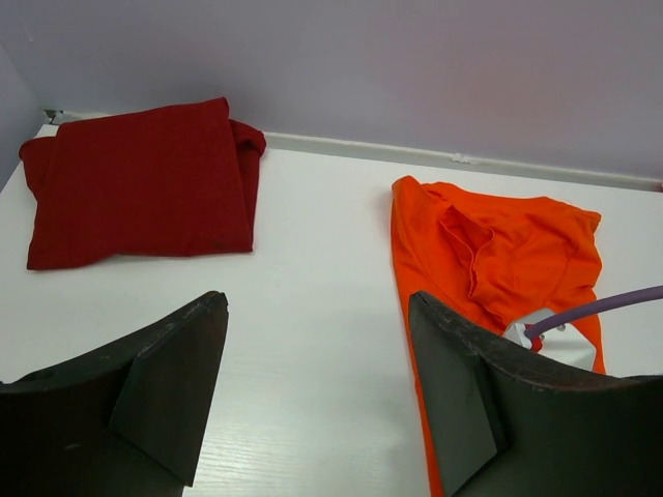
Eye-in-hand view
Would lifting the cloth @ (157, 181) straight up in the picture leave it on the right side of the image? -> no
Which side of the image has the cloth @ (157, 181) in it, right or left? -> left
